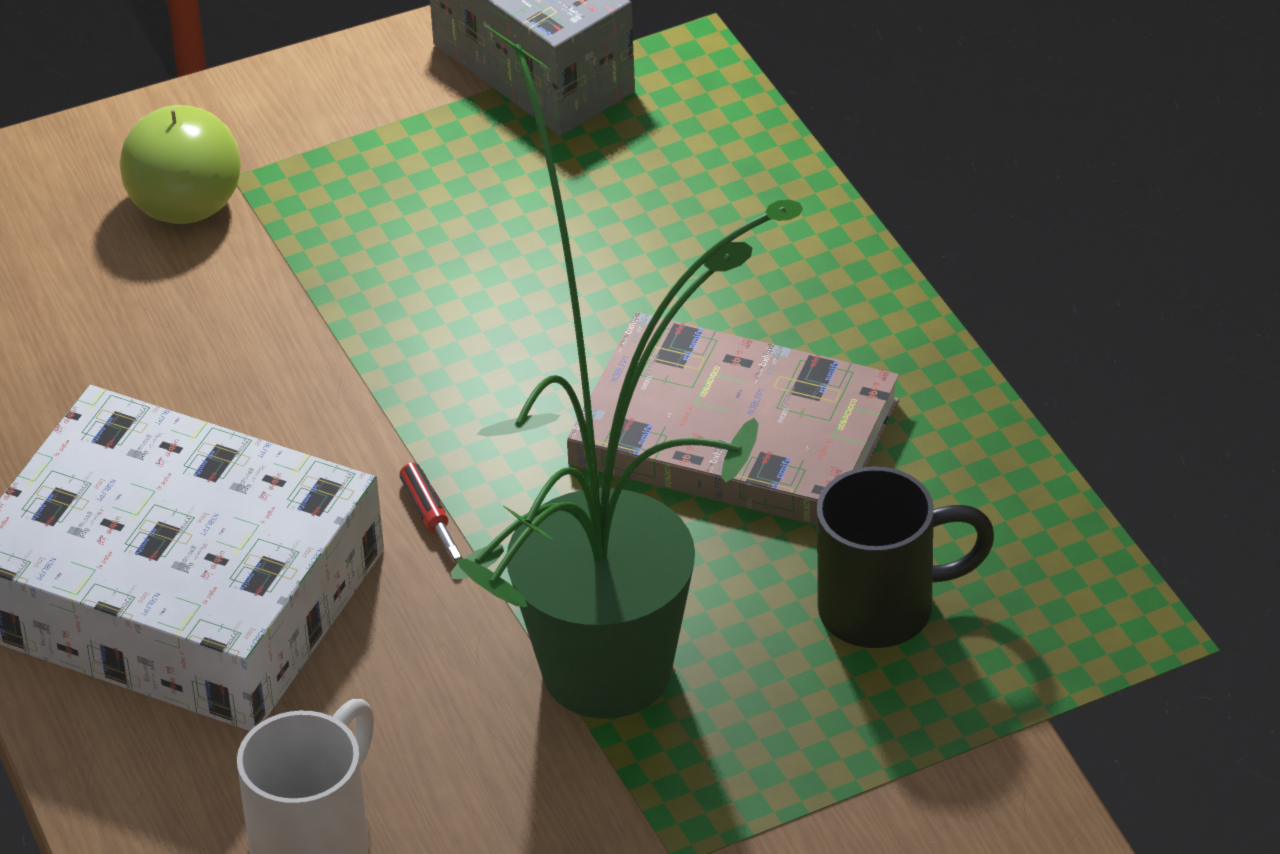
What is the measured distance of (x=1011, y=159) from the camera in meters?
4.357

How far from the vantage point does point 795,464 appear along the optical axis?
2790mm

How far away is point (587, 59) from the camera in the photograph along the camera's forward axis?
301.5 centimetres

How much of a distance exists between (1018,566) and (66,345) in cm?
61.5

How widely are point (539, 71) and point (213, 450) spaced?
1.316ft

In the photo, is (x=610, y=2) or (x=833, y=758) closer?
(x=833, y=758)

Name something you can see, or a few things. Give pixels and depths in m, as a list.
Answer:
- book (724, 391): 2.836 m
- screwdriver (428, 506): 2.786 m

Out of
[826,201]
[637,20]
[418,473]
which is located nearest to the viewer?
[418,473]

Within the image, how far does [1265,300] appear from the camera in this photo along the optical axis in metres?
4.211

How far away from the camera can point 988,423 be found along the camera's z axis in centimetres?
283.9

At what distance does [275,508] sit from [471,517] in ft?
0.443

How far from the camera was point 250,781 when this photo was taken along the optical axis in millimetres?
2555

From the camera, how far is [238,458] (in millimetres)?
2751

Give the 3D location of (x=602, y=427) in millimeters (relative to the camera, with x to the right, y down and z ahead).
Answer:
(-23, 0, 2818)

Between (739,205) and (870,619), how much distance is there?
39.1 cm

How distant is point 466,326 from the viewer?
2915 mm

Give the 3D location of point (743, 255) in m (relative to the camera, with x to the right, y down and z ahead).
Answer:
(0.057, -0.095, 2.594)

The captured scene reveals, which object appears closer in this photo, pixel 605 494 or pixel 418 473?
pixel 605 494
